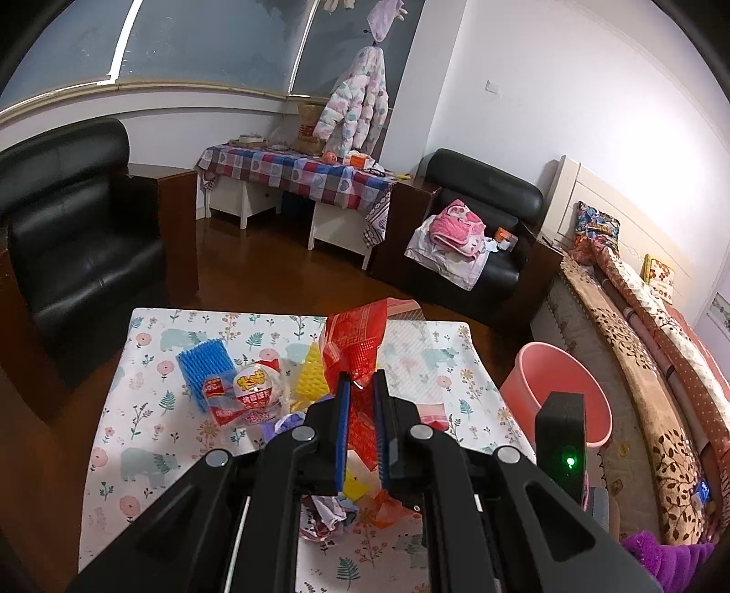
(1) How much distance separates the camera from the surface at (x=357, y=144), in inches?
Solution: 59.7 in
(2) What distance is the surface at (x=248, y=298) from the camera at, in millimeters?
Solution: 1199 mm
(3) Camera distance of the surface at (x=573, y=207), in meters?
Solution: 1.410 m
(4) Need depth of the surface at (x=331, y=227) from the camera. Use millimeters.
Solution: 1566 mm
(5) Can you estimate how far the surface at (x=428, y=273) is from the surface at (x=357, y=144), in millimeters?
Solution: 909 mm
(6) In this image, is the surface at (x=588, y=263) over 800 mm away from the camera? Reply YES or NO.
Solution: YES
